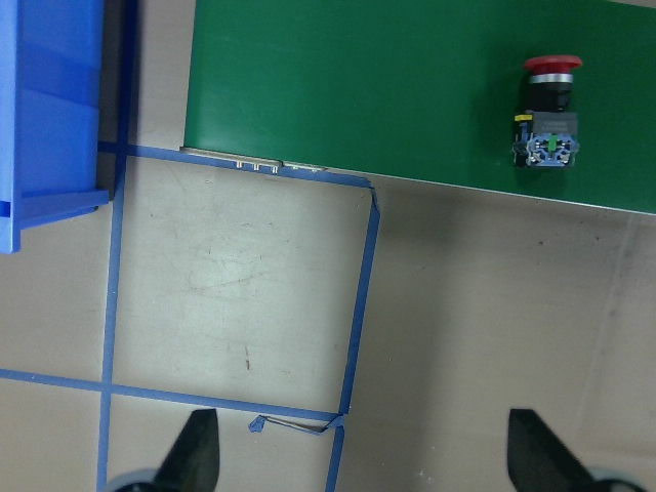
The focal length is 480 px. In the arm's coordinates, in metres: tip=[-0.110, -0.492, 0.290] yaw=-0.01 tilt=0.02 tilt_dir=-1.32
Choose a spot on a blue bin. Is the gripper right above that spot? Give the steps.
Blue bin: pixel (51, 38)
Spot straight below the gripper: (344, 267)
Error right in the picture ≈ -0.210 m
Error up in the picture ≈ 0.189 m
Picture right, in the arm's axes = (cos(yaw), sin(yaw)) = (cos(-0.01), sin(-0.01)) = (1.000, -0.010)
Picture up, in the arm's axes = (-sin(yaw), cos(yaw)) = (0.010, 1.000)
Move = error right × picture right + error up × picture up = -0.210 × (1.000, -0.010) + 0.189 × (0.010, 1.000) = (-0.208, 0.191) m
Goal = tip + move = (-0.110, -0.492) + (-0.208, 0.191) = (-0.318, -0.301) m
Length of the move = √((-0.208)² + 0.191²) = 0.282 m
Lined up (within 0.02 m)? 0.282 ≥ 0.02, so no
